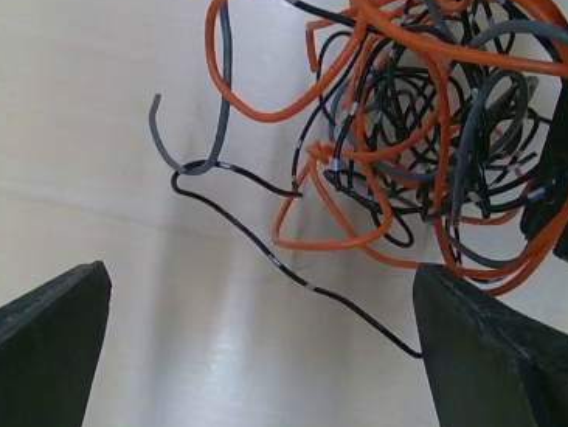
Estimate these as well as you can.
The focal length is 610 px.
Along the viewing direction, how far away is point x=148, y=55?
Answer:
213 millimetres.
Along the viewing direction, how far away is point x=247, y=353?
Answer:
213 millimetres.
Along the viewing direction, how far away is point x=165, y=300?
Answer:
214 millimetres.
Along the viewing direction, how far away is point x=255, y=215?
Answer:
211 millimetres.
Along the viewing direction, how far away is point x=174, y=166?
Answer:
210 millimetres.
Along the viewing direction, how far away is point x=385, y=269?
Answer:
209 millimetres.
